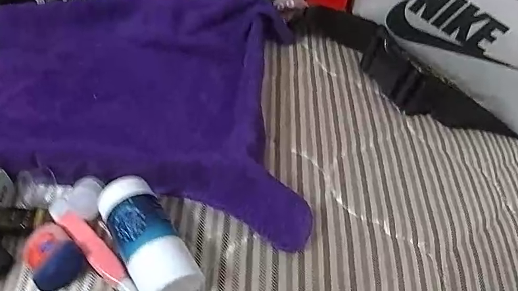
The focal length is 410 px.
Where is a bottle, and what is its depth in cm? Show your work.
Position in the image: (161, 264)
Edges: (121, 257), (173, 227)
Span in the image = sqrt((173 - 121)^2 + (257 - 227)^2) = 60 px
Actual span ≈ 3.3 cm
Depth = focal length * actual span / span in the image = 410 * 3.3 / 60 = 22.6 cm
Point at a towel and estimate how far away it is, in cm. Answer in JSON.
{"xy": [106, 86], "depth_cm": 32.9}
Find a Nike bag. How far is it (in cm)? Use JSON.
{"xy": [515, 6], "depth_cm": 26.1}
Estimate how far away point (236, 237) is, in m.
0.254
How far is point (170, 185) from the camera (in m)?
0.260
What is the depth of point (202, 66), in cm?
34.5
